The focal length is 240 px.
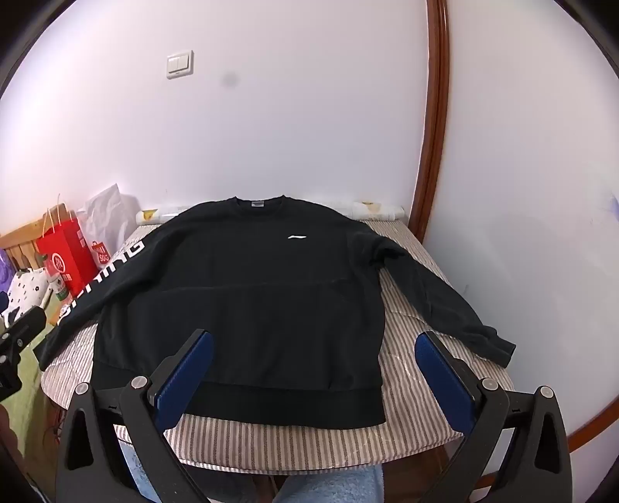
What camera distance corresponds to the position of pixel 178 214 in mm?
650

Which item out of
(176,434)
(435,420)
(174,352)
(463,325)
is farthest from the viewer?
(463,325)

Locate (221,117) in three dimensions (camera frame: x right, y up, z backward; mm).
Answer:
(-271, 410, -564)

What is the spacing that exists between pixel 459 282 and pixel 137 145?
1109mm

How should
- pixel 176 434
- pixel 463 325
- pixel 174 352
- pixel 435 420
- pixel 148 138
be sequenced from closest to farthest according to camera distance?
pixel 176 434, pixel 435 420, pixel 174 352, pixel 463 325, pixel 148 138

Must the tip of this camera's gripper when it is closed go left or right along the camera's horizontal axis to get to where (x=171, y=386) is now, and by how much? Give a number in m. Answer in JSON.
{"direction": "left", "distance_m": 0.052}

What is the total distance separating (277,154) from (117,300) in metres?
0.57

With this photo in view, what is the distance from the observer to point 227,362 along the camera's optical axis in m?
0.29

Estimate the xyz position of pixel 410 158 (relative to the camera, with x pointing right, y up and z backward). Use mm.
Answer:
(317, 337, -699)

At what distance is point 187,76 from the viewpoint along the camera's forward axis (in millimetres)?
465

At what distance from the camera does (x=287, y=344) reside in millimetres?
332

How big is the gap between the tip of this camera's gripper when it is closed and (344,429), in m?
0.20

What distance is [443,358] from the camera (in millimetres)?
83

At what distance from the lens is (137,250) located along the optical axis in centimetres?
50.8

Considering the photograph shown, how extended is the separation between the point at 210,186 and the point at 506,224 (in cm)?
83.1

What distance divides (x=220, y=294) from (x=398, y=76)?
76.4 centimetres

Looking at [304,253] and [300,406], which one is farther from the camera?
[304,253]

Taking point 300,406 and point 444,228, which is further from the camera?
point 444,228

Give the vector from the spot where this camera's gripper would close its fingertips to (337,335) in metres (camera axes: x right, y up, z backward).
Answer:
(0.033, -0.077, -0.219)

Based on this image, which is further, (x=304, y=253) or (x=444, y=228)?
(x=444, y=228)

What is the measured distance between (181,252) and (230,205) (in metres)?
0.22

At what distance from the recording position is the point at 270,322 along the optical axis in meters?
0.36

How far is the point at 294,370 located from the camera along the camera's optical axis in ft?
0.97

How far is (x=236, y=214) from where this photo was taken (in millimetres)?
661

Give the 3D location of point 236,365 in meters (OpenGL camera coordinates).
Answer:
(-0.107, -0.144, -0.294)

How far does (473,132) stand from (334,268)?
0.54m

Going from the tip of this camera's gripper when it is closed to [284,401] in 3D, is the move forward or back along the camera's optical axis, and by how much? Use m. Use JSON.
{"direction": "forward", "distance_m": 0.131}
